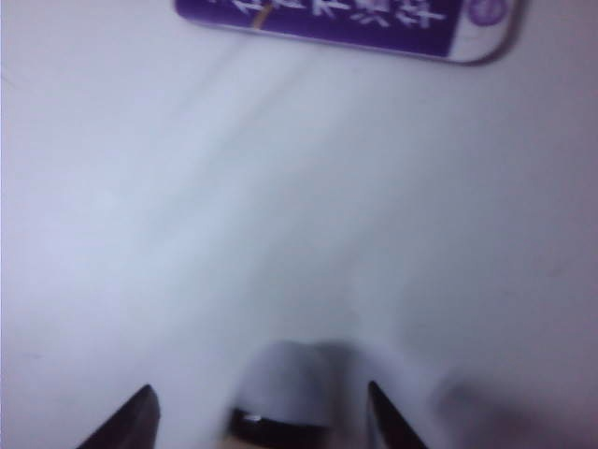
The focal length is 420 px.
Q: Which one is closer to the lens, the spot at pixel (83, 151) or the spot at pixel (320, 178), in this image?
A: the spot at pixel (320, 178)
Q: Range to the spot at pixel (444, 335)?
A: approximately 11.8cm
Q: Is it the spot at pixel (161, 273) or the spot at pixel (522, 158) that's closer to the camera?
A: the spot at pixel (522, 158)
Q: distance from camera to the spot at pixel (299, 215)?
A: approximately 13.4cm
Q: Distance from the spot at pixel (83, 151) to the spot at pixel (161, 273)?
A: approximately 5.9cm
